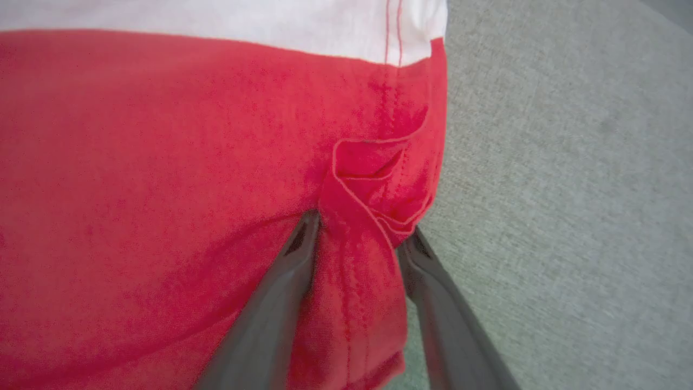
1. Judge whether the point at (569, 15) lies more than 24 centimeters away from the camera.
No
